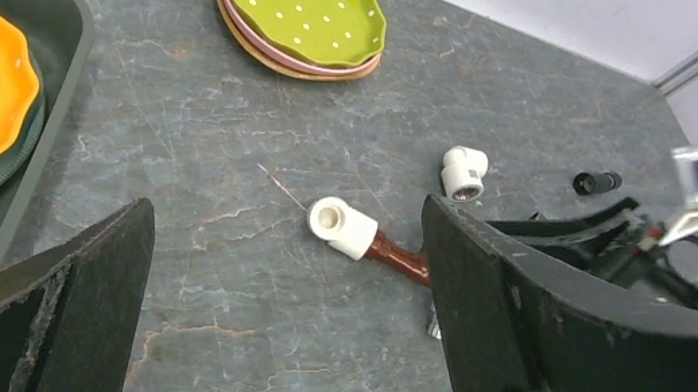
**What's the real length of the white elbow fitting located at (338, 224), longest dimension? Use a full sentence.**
The overall length of the white elbow fitting located at (338, 224) works out to 6cm.

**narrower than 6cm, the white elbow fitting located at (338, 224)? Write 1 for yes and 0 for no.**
1

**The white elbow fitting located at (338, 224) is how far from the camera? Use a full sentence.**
The white elbow fitting located at (338, 224) appears at a camera distance of 45cm.

